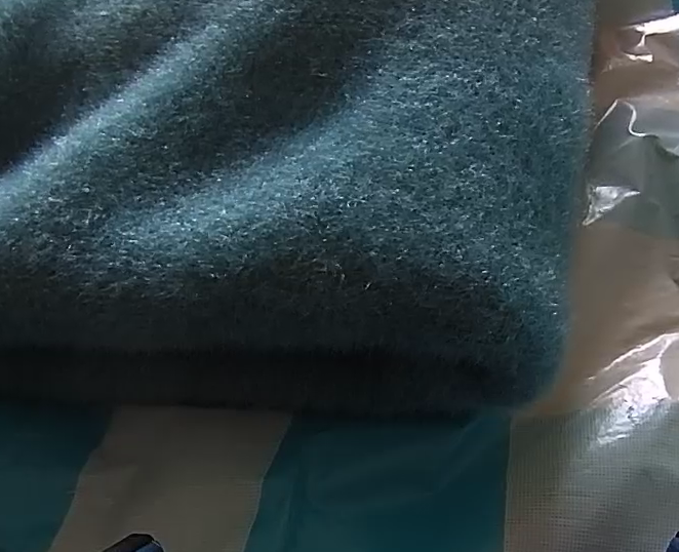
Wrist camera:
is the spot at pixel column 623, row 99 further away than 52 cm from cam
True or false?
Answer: False.
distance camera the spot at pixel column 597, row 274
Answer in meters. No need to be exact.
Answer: Approx. 0.19 m.
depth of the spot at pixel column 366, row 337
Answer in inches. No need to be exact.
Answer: Approx. 6 in.
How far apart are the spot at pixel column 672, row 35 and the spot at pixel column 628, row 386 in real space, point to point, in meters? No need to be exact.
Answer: Approx. 0.15 m.
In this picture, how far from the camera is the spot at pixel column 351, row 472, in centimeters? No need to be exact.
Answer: Approx. 16 cm.
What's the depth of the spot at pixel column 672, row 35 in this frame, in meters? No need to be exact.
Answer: Approx. 0.25 m.
